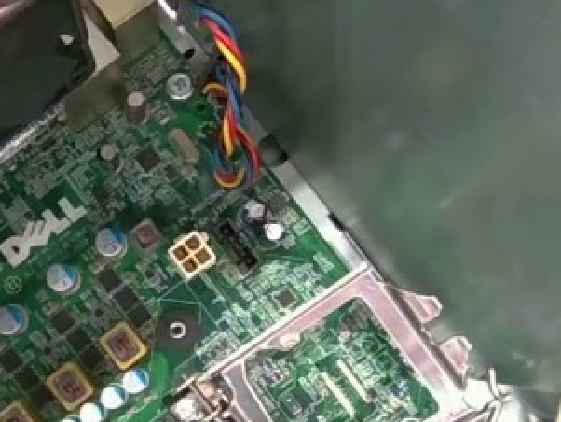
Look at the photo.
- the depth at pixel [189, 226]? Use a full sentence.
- From the lens, pixel [189, 226] is about 0.212 m away.
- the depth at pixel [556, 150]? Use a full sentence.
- From the lens, pixel [556, 150] is about 0.117 m away.
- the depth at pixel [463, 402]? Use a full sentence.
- From the lens, pixel [463, 402] is about 0.187 m away.
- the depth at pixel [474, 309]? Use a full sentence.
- From the lens, pixel [474, 309] is about 0.180 m away.
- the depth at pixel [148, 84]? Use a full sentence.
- From the lens, pixel [148, 84] is about 0.218 m away.
